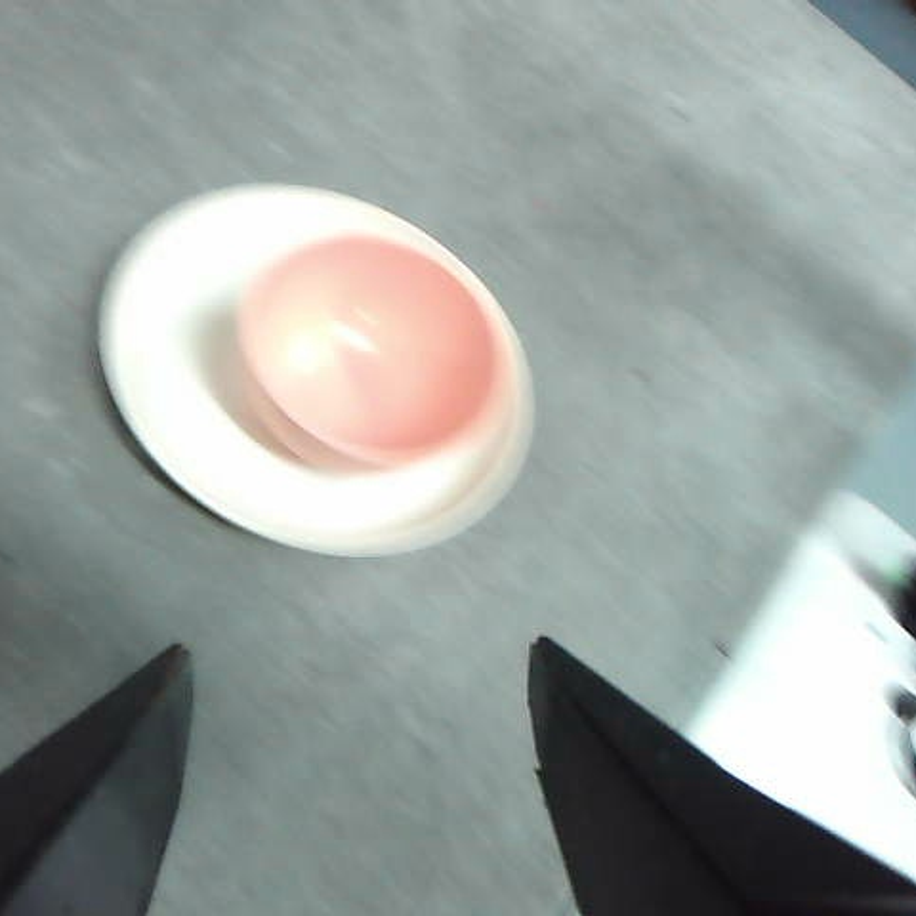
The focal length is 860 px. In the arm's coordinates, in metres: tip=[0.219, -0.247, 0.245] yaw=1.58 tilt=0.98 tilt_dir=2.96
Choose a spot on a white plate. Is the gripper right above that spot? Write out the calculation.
White plate: pixel (172, 367)
Spot straight below the gripper: (194, 894)
Gap right in the picture ≈ -0.035 m
Gap up in the picture ≈ 0.210 m
Picture right, in the arm's axes = (cos(yaw), sin(yaw)) = (cos(1.58), sin(1.58)) = (-0.009, 1.000)
Picture up, in the arm's axes = (-sin(yaw), cos(yaw)) = (-1.000, -0.009)
Move = gap right × picture right + gap up × picture up = -0.035 × (-0.009, 1.000) + 0.210 × (-1.000, -0.009) = (-0.210, -0.037) m
Goal = tip + move = (0.219, -0.247) + (-0.210, -0.037) = (0.009, -0.284) m
Distance to move = √((-0.210)² + (-0.037)²) = 0.213 m
Lined up (within 0.02 m)? 0.213 ≥ 0.02, so no
